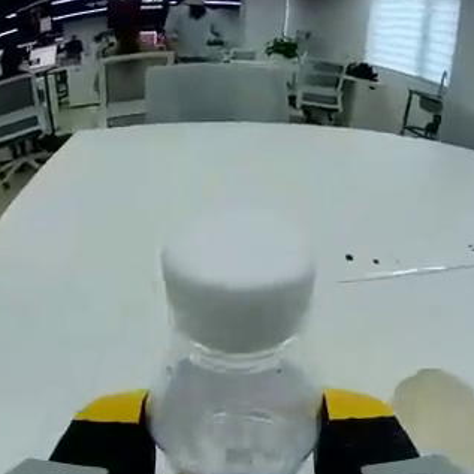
If a robot that mixes up left and right were told to grab the one on the left in this view, which of the paper cup or the white cap at (238, 295) would it grab? Format: JSON
Answer:
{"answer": "the paper cup"}
If someone blew on the paper cup from the side facing the middle of the photo, which way would it drift in the image, right or left? Format: JSON
Answer:
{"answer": "right"}
Cropping slivers off the image's lower edge, which object is lost sooner, the white cap at (238, 295) or the paper cup? Format: JSON
Answer:
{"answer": "the paper cup"}
Suppose a leash fixed at the camera lets a toy go as far as the white cap at (238, 295) at most. Could the toy get to the paper cup? Format: JSON
Answer:
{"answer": "no"}
